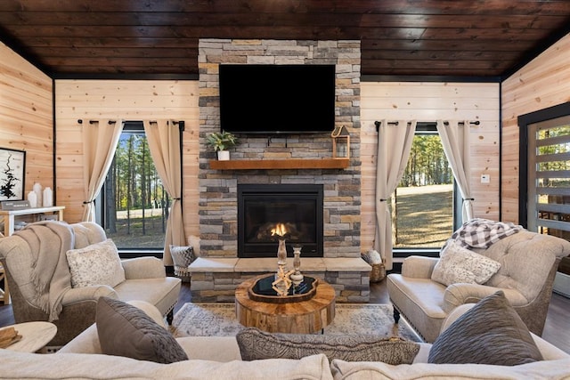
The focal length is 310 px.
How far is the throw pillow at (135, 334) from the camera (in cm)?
107.4
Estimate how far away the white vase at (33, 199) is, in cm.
384.2
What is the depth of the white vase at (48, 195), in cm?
403.5
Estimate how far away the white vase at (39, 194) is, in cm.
399.1
